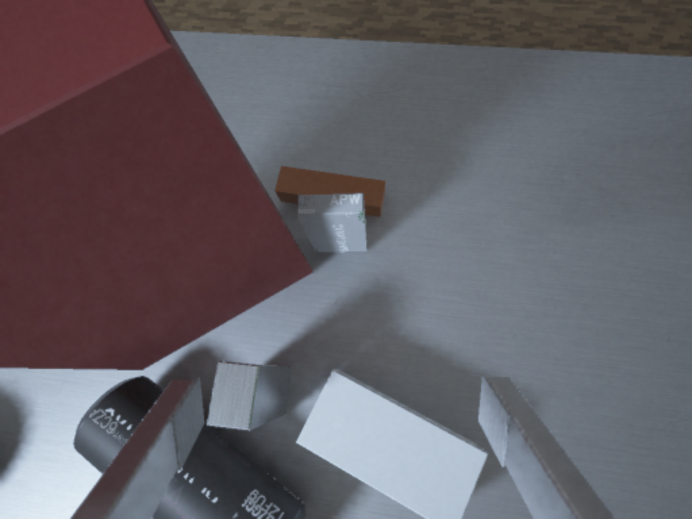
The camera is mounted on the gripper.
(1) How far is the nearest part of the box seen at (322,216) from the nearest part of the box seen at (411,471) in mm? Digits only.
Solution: 83
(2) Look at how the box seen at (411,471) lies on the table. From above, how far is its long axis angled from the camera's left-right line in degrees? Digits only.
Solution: 27
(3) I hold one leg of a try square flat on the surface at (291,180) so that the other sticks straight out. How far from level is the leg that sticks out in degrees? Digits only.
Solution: 90
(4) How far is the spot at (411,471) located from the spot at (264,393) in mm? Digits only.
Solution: 89
